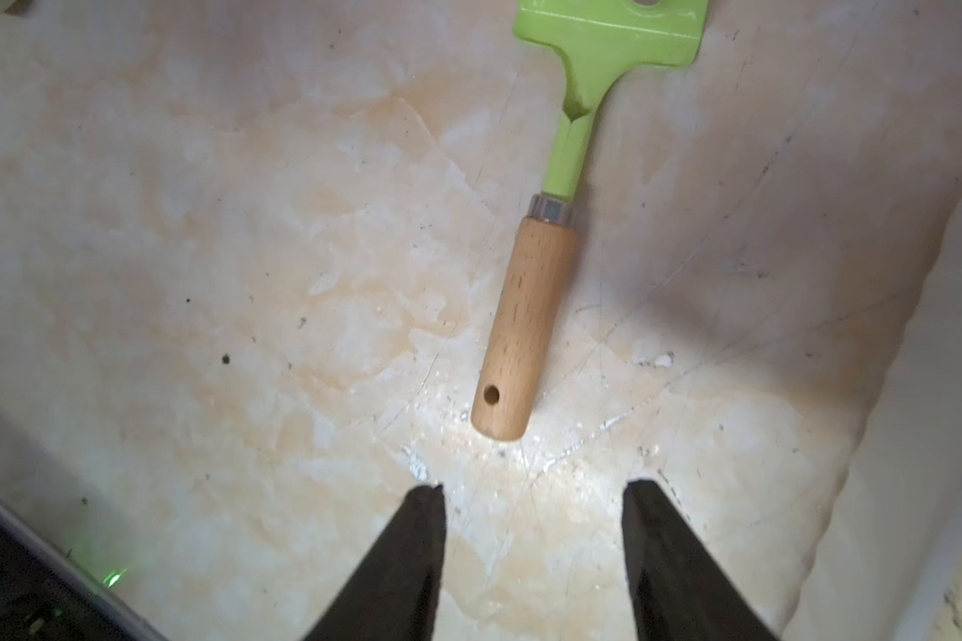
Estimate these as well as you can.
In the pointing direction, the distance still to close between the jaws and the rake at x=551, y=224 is 0.09 metres.
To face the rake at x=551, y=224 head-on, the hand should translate 0.01 metres to the right and 0.03 metres up.
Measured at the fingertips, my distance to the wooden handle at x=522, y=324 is 0.07 metres.
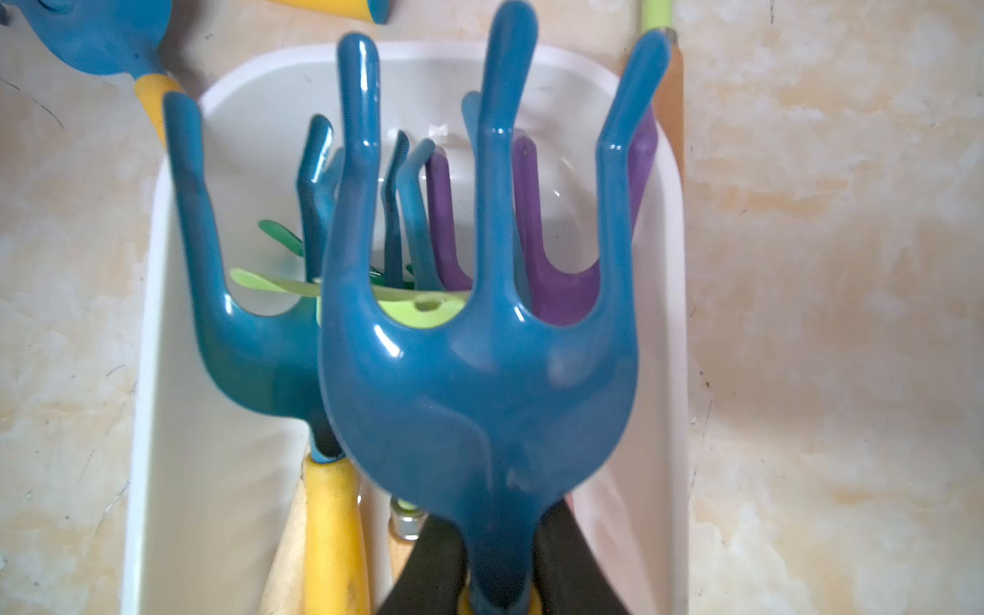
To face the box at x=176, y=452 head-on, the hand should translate 0.10 metres to the left and 0.00 metres up.
